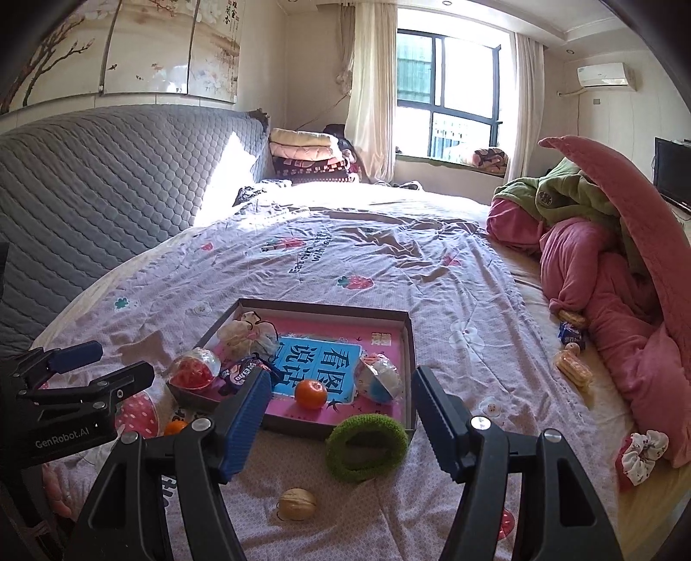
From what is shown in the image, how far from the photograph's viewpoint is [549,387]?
291 mm

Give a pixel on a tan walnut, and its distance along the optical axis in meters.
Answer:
[297, 504], 0.182 meters

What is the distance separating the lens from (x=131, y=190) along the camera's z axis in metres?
0.628

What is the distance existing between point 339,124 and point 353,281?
249.0 cm

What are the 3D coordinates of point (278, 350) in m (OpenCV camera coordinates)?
(-0.096, 0.072, 0.384)

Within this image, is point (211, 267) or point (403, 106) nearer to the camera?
point (211, 267)

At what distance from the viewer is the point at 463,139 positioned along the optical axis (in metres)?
2.778

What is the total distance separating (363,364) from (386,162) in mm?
2582

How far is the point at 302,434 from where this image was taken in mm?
255

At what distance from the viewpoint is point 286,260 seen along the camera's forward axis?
640mm

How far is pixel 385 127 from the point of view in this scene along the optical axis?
86.34 inches

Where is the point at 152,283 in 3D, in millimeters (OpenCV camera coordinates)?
(-470, -46, 530)

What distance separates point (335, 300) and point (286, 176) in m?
1.684

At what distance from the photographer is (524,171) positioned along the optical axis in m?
2.097

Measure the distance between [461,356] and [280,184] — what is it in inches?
58.93

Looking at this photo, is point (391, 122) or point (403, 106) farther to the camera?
point (403, 106)

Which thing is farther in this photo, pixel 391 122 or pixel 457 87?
pixel 457 87

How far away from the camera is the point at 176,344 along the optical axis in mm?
382
